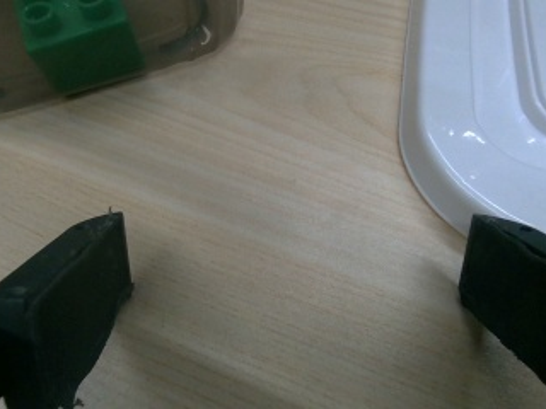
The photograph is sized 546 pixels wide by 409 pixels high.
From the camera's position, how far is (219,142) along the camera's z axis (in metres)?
0.120

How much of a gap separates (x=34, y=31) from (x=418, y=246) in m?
0.130

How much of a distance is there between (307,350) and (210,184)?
54mm

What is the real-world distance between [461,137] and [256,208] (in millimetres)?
62

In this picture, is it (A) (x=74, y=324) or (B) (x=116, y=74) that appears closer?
(A) (x=74, y=324)

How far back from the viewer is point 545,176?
0.102 metres

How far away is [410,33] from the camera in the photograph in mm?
141

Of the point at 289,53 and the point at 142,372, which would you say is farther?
the point at 289,53

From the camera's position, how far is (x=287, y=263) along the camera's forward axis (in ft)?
0.334

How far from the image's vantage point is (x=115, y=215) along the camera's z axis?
7.9cm

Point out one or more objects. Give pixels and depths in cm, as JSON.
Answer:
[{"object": "smooth white lid", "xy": [514, 109], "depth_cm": 11.8}]

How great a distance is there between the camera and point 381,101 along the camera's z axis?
0.130 m

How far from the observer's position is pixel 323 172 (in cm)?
11.6

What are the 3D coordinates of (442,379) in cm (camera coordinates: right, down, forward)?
(4.0, 4.2, 8.9)

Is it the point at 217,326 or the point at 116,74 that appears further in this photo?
the point at 116,74

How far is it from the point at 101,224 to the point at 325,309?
0.058m

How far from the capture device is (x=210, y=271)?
0.328 ft

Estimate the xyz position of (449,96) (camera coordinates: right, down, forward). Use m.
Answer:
(0.054, -0.033, 0.115)
